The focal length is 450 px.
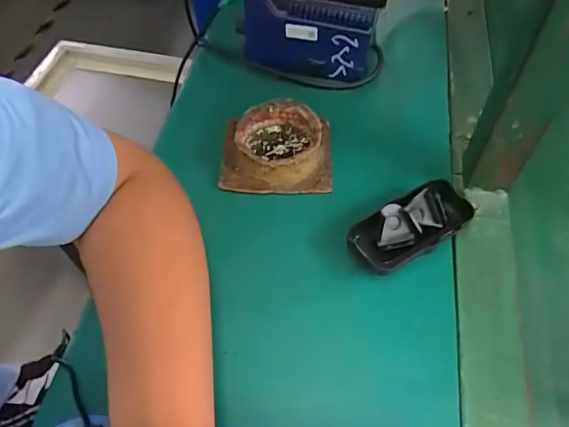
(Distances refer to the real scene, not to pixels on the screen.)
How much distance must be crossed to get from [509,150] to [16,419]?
1.703 ft

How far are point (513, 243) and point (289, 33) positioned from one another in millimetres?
320

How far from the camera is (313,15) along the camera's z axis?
1.595ft

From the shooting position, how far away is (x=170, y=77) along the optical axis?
87.2 cm

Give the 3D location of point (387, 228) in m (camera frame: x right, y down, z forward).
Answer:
(0.090, 0.013, 0.397)

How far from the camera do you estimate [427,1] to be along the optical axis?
647mm

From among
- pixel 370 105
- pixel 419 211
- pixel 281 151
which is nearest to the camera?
pixel 419 211

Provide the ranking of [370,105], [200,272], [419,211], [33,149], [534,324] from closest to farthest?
[33,149]
[200,272]
[534,324]
[419,211]
[370,105]

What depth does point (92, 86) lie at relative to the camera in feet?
3.106

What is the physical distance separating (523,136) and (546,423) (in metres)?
0.220

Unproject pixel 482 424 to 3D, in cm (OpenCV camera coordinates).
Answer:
(14.1, 15.1, 32.3)

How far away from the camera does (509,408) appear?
1.086 ft

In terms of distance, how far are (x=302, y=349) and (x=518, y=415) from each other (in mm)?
170

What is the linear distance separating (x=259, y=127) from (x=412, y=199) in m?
0.177

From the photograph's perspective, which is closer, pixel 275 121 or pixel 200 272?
pixel 200 272

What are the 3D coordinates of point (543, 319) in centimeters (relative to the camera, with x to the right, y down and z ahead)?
(21.0, 8.6, 36.6)

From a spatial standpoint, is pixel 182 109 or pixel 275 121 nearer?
pixel 275 121

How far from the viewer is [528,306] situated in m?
0.370

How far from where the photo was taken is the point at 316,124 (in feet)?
1.424

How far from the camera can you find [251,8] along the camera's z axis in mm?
532

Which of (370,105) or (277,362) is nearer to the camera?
(277,362)

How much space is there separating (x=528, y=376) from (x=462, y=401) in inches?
2.26

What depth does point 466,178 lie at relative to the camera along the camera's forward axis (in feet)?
1.432
